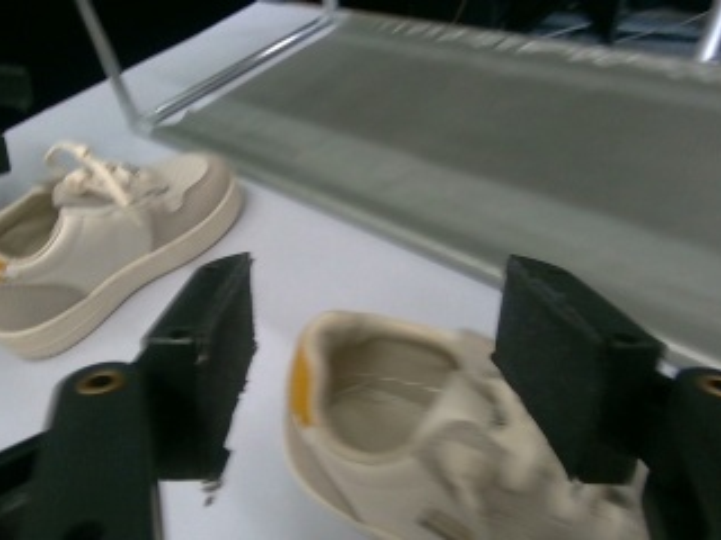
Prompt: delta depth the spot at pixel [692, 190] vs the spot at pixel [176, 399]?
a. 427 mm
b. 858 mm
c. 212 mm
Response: c. 212 mm

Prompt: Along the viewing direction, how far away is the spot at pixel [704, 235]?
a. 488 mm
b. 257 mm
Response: b. 257 mm

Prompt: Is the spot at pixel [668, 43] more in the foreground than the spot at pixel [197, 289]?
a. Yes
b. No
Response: b. No

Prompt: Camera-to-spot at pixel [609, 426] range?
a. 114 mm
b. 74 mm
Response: b. 74 mm

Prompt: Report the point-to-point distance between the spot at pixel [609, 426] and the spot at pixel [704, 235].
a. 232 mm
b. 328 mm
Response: a. 232 mm

